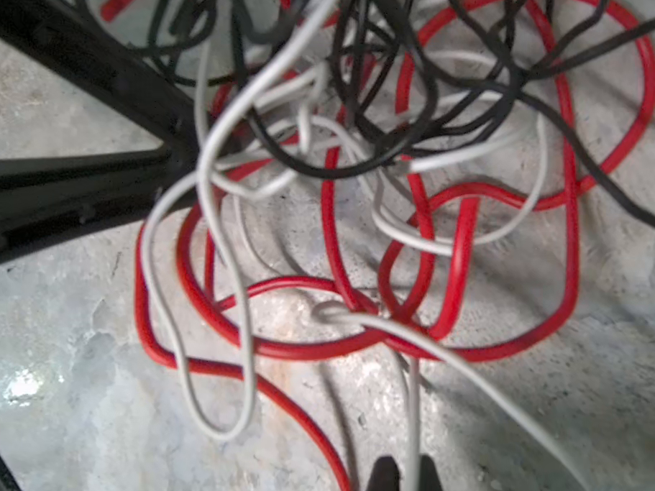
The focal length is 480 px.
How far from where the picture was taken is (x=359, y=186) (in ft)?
0.422

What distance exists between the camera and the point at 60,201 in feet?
0.346

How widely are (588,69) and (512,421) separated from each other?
79 millimetres

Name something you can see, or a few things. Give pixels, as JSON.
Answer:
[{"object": "white strand", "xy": [412, 406]}]

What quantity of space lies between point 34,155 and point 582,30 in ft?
0.592

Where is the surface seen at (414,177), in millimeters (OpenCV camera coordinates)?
(23, -16, 118)

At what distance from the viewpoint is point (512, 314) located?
4.38 inches

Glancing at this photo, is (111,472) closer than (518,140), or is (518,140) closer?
(518,140)

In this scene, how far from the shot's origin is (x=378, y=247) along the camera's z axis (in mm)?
126

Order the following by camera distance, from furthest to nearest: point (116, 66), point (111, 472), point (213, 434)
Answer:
point (111, 472) > point (213, 434) > point (116, 66)

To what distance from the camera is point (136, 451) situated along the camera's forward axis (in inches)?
6.43

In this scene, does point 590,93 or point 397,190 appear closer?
point 590,93

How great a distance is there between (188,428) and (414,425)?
0.072 m

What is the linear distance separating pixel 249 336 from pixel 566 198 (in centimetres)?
7.8

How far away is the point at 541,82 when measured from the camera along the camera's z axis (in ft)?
0.350

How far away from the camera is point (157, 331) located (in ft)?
0.522

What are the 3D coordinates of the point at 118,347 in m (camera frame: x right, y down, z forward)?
(-0.063, 0.029, 0.167)

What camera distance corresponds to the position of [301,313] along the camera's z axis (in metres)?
0.137
